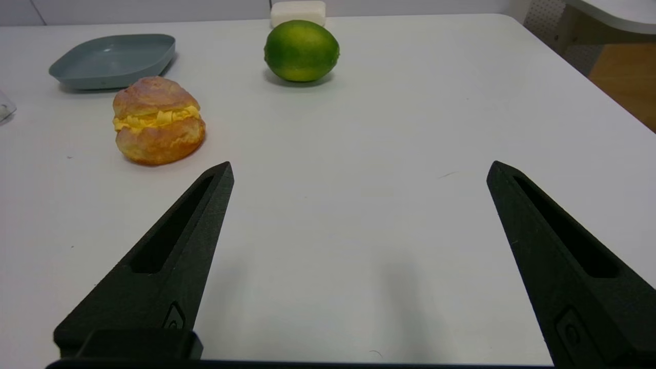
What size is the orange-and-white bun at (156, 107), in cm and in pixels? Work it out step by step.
Actual size ≈ 7.4 cm
Edge pixels: (152, 77), (164, 163)
Size in pixels = √((164 − 152)² + (163 − 77)²) = 87 px
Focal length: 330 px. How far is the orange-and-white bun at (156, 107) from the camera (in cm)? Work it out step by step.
Depth = focal length × actual size ÷ size in pixels = 330 × 7.4 ÷ 87 = 28.1 cm
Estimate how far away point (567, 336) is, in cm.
7.5
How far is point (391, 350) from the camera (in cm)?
17.4
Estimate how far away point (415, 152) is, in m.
0.296
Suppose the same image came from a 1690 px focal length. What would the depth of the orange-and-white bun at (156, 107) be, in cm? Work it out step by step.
Depth = focal length × actual size ÷ size in pixels = 1690 × 7.4 ÷ 87 = 143.7 cm
